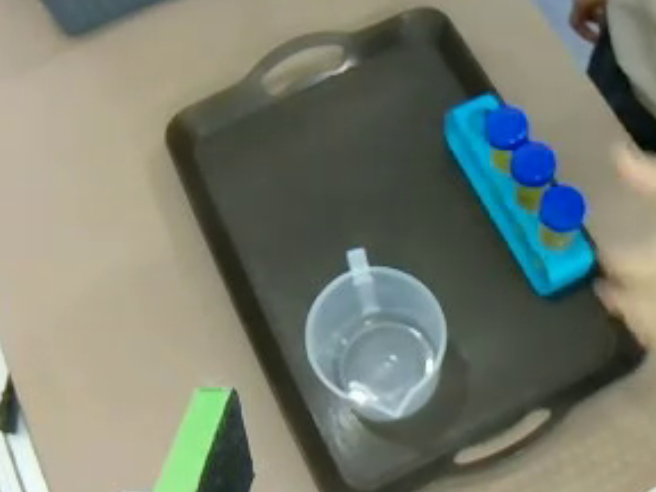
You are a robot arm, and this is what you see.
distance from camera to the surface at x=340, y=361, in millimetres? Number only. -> 663
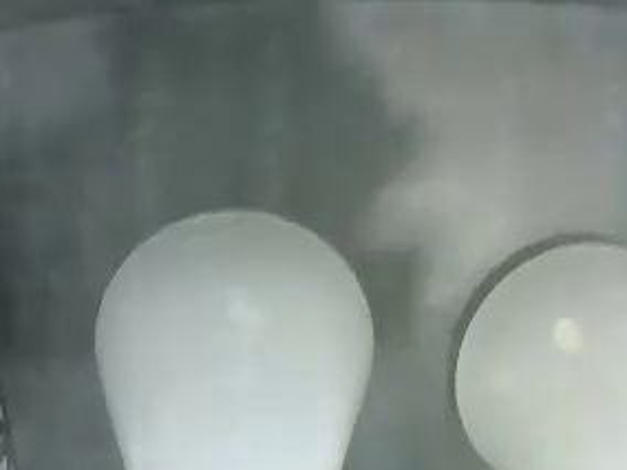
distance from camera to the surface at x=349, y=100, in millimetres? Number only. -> 236
